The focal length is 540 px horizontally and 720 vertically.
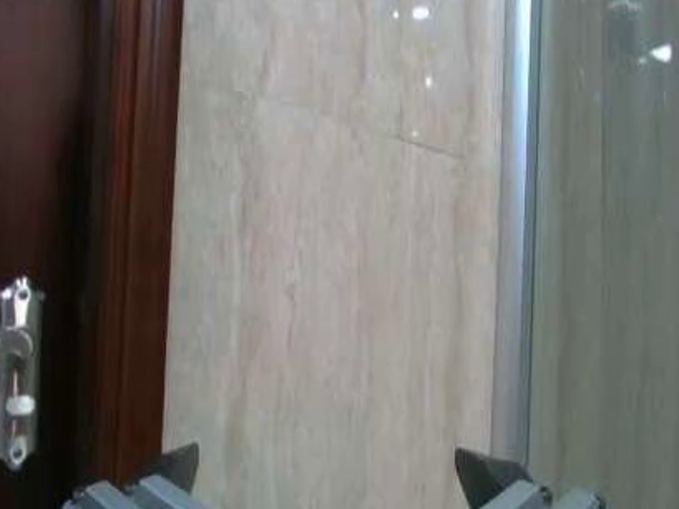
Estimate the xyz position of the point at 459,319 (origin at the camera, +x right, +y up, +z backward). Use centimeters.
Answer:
(16.1, -6.6, -73.7)

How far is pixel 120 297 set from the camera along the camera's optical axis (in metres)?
0.484

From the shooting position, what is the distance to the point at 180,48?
52.2cm

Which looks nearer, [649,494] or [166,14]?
[166,14]

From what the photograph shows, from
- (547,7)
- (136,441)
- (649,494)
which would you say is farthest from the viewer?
(649,494)

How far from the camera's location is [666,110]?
1.072m

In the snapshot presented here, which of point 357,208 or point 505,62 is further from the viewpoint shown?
point 505,62

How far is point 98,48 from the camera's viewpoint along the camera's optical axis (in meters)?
0.533

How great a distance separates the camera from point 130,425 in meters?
0.477

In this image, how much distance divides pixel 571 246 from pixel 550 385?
0.175 metres

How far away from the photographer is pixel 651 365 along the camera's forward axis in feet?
3.308

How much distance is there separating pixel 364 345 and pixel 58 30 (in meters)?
0.426

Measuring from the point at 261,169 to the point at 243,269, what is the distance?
3.33 inches

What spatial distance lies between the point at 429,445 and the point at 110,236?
0.433 metres

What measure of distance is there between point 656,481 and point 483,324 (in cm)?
50.7

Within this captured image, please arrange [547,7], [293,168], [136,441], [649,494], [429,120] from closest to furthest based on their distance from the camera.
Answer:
[136,441]
[293,168]
[429,120]
[547,7]
[649,494]

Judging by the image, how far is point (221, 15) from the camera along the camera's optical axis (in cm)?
57.1

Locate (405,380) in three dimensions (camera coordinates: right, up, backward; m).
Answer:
(0.083, -0.119, -0.679)

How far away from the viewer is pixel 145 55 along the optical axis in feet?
1.662

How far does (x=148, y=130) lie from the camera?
1.649 ft

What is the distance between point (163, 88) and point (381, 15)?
0.996ft

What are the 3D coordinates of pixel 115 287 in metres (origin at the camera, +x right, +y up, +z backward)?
(-0.206, -0.023, -0.484)

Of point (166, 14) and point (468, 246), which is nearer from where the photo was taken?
point (166, 14)
